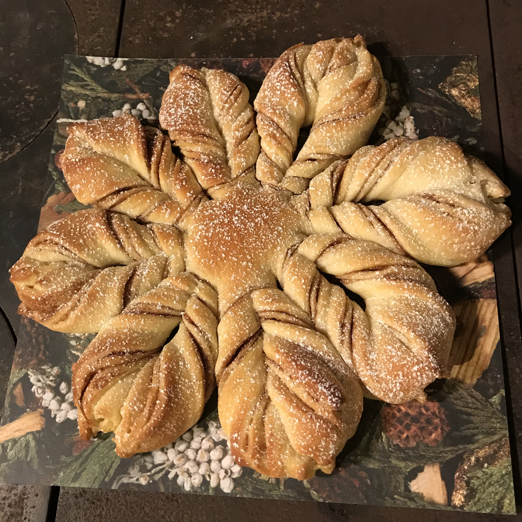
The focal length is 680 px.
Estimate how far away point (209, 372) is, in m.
0.419
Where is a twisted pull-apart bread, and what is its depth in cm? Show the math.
Position in the image: (259, 259)
Endpoints: (55, 329), (486, 168)
Apparent size = sqrt((486 - 55)^2 + (329 - 168)^2) = 460 px
Actual size: about 29.5 cm
Distance from the camera = focal length * actual size / apparent size = 680 * 29.5 / 460 = 43.6 cm
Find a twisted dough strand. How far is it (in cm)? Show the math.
Position in the image: (413, 199)
Endpoints: (310, 188), (509, 212)
Apparent size = sqrt((509 - 310)^2 + (212 - 188)^2) = 200 px
Actual size: about 13.0 cm
Distance from the camera = focal length * actual size / apparent size = 680 * 13.0 / 200 = 44.2 cm
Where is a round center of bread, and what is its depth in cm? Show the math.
Position in the image: (242, 241)
Endpoints: (202, 278), (288, 199)
Apparent size = sqrt((288 - 202)^2 + (278 - 199)^2) = 117 px
Actual size: about 7.5 cm
Distance from the camera = focal length * actual size / apparent size = 680 * 7.5 / 117 = 43.6 cm
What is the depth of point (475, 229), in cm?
42.5
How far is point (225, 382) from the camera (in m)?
0.407
